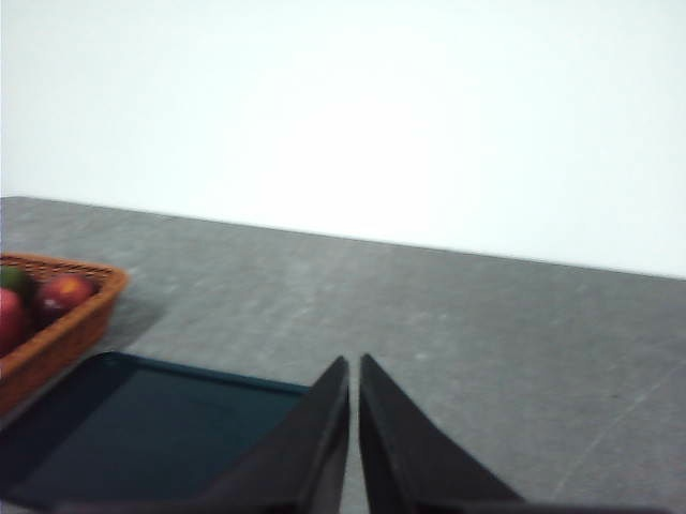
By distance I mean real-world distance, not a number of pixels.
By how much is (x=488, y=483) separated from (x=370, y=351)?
447mm

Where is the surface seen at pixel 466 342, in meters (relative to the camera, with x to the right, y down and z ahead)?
(0.127, 0.096, 0.532)

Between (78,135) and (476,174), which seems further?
(78,135)

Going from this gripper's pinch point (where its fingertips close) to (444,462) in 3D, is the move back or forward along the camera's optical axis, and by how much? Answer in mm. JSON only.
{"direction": "back", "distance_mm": 48}

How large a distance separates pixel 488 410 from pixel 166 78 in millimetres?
648

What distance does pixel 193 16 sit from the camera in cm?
68.7

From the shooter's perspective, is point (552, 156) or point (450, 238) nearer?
point (552, 156)

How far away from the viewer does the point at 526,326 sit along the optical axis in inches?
22.19

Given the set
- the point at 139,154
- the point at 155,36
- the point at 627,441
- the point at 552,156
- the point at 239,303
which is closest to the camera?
the point at 627,441

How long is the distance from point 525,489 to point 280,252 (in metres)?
0.465

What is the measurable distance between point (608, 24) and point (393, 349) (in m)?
0.461

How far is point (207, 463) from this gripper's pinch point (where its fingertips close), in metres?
0.307

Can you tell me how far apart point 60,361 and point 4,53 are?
610 mm

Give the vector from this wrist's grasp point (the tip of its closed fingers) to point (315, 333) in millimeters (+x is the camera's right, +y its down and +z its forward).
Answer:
(-41, 58, 416)

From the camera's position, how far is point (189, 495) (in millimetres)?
350

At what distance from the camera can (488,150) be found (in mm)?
669

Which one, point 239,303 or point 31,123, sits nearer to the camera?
point 239,303

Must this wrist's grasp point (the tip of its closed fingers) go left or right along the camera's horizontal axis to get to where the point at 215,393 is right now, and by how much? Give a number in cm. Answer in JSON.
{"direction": "left", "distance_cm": 12.6}

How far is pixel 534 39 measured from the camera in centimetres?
60.0

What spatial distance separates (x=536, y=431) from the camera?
0.419 meters

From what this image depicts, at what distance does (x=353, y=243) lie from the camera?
75.6 cm

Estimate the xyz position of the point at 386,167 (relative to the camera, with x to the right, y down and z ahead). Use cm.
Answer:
(5.2, -13.0, 71.4)

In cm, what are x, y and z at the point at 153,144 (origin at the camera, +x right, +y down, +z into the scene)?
(-32.2, -18.2, 79.1)

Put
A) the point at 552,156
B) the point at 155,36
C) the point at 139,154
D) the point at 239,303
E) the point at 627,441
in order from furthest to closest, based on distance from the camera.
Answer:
1. the point at 139,154
2. the point at 155,36
3. the point at 552,156
4. the point at 239,303
5. the point at 627,441

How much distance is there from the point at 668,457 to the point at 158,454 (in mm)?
412

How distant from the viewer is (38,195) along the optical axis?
892 millimetres

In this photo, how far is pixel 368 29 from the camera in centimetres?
64.0
